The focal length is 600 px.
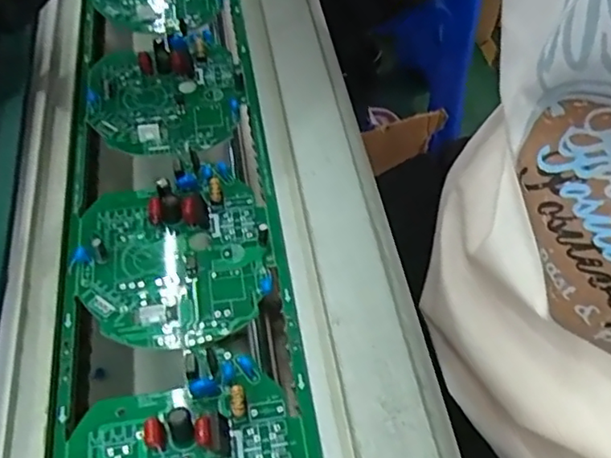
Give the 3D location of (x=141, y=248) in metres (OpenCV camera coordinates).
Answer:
(-0.073, 0.009, 0.269)

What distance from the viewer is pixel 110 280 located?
0.259m

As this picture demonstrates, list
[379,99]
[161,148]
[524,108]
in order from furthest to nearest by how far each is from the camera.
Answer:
1. [379,99]
2. [161,148]
3. [524,108]

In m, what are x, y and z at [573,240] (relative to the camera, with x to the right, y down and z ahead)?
(0.108, 0.005, 0.243)

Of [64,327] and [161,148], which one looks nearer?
[64,327]

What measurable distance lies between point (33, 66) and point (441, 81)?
35.63 inches

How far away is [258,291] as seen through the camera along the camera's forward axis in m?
0.260

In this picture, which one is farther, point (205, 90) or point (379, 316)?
point (205, 90)

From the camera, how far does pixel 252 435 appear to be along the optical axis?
224mm

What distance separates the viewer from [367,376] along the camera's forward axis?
226 mm

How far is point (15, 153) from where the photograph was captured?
276mm

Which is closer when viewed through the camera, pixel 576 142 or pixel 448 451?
pixel 448 451

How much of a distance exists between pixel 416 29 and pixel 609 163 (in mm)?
1235

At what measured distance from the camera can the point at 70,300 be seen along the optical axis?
9.94 inches

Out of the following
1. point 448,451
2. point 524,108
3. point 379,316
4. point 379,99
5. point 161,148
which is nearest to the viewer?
point 448,451

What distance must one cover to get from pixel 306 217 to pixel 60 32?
0.571 feet

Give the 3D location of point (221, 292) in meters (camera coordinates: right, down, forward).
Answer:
(-0.036, 0.027, 0.259)

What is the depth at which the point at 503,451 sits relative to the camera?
12.67 inches

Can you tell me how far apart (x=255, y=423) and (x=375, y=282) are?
0.241 ft

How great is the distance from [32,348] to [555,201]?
0.720ft

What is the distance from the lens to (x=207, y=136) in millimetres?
311

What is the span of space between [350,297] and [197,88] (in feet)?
0.515

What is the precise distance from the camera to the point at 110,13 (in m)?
0.366
